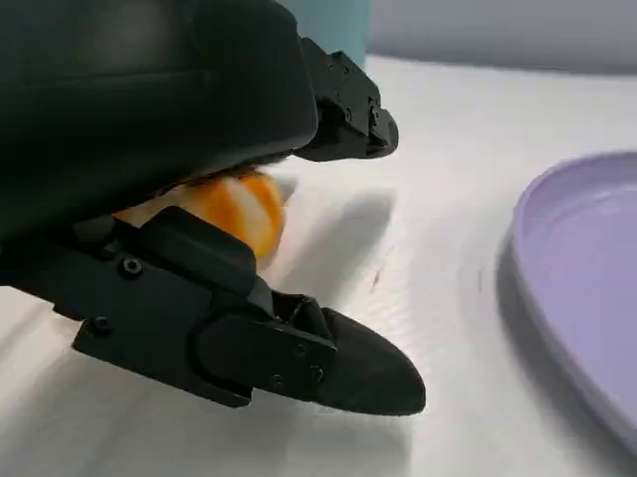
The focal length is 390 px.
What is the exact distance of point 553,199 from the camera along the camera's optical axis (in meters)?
0.203

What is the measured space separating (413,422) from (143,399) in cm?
9.4

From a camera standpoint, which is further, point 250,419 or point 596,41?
point 596,41

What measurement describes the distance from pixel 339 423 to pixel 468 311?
2.84 inches

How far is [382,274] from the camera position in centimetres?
18.1

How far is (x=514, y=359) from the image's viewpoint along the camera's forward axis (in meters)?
0.148

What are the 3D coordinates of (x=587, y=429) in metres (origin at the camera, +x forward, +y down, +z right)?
(0.128, 0.063, 0.087)

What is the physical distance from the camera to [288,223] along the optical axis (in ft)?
0.688

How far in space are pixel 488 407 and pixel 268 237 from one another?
0.343 ft

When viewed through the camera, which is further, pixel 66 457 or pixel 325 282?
pixel 325 282

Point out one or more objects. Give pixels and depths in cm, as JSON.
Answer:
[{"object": "bread", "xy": [224, 209], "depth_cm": 15.3}]

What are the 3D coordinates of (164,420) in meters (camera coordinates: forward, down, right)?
(0.133, 0.062, -0.054)

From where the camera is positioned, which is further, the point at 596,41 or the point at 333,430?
the point at 596,41

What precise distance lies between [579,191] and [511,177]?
0.130ft

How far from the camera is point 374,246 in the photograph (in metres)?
0.196

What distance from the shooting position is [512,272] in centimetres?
18.0

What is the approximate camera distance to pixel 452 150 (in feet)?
0.869

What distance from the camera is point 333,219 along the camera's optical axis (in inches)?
8.32
